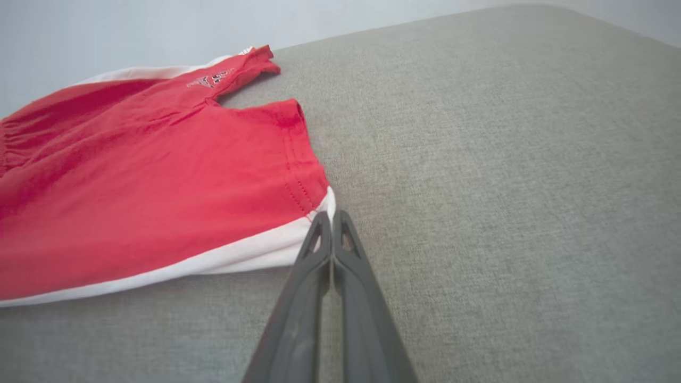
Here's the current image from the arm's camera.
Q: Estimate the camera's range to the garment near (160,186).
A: 7.1 inches
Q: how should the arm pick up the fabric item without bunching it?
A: Pinch it lightly near an edge or corner and lift slowly so it doesn't crumple.
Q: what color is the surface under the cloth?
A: The surface is grey.
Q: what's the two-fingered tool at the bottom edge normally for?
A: Gripping and picking things up
